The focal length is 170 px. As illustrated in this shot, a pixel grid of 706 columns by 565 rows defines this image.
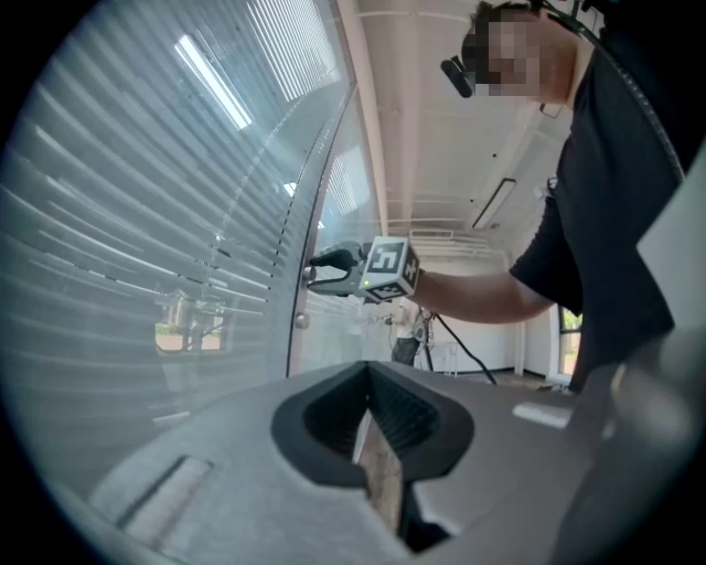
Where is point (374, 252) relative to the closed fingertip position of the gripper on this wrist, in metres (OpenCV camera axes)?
(0.022, -0.098, 0.147)

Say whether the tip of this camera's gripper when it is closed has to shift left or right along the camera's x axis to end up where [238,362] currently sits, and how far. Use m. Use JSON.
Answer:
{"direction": "left", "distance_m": 0.156}

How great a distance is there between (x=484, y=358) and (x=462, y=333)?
70.7cm

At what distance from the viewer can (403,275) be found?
0.218 metres

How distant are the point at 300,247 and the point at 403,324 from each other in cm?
161.4

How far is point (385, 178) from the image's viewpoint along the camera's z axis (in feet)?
7.939

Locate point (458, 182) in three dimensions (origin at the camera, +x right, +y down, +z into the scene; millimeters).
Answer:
(1638, -1561, 2172)

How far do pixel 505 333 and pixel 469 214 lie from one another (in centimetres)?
254.8

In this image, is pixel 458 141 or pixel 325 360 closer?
pixel 325 360

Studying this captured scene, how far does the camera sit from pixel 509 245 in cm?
268.9

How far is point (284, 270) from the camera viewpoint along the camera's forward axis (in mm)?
268

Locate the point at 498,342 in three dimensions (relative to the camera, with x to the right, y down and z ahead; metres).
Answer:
(2.906, 1.263, 2.658)

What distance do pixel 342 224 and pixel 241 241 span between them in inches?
16.57

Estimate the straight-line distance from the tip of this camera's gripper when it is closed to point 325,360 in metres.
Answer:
0.386

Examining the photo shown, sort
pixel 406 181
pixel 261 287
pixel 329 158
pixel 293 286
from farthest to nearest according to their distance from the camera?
pixel 406 181, pixel 329 158, pixel 293 286, pixel 261 287

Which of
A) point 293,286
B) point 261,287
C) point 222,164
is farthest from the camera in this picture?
point 293,286

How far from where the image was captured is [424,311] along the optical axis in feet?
5.586

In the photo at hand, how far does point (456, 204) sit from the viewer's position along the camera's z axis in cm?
262.7

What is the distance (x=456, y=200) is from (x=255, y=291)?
333.8 centimetres

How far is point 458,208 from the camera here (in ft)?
8.801

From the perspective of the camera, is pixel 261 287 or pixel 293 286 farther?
pixel 293 286

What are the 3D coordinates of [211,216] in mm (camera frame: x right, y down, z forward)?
(-152, -68, 138)

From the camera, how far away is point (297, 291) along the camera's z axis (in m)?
0.295

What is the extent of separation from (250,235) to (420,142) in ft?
8.200

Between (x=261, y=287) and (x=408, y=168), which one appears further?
(x=408, y=168)

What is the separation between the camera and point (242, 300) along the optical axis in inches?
7.40

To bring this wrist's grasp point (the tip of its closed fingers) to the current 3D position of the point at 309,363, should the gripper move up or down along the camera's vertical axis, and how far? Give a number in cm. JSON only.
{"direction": "down", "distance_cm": 13.3}
